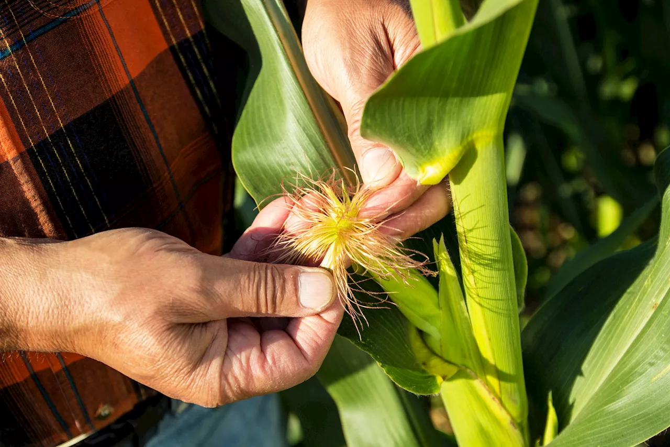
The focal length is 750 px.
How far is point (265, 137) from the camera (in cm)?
38.8
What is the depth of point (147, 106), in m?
0.395
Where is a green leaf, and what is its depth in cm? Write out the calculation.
Position in the image: (454, 317)
Opposite edges: (440, 238), (476, 374)
Span in the image = √((476 − 440)² + (374 − 238)²) = 141 px
Physical span ≈ 6.0 cm
Depth = focal length × physical span / span in the image = 750 × 6.0 / 141 = 31.9 cm
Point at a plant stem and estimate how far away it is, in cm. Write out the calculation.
Position in the image: (490, 269)
Opposite edges: (473, 140), (524, 432)
Span in the image = √((524 − 473)² + (432 − 140)²) = 296 px
Physical span ≈ 11.6 cm
Depth = focal length × physical span / span in the image = 750 × 11.6 / 296 = 29.4 cm
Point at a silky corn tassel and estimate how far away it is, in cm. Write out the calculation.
Position in the image: (342, 238)
Opposite edges: (285, 194), (410, 285)
Span in the image = √((410 − 285)² + (285 − 194)²) = 155 px
Physical span ≈ 6.7 cm
Depth = focal length × physical span / span in the image = 750 × 6.7 / 155 = 32.4 cm
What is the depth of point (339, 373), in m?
0.413
